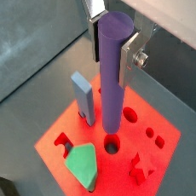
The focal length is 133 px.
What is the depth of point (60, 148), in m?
0.279
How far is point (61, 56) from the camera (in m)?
0.462
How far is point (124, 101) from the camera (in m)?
0.333
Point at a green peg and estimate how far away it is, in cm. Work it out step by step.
Location: (83, 166)
Edges: (67, 167), (96, 167)
Size in the image = 96 − 67 = 29 px
True size ≈ 3.8 cm
Depth = focal length × true size / size in the image = 133 × 3.8 / 29 = 17.4 cm
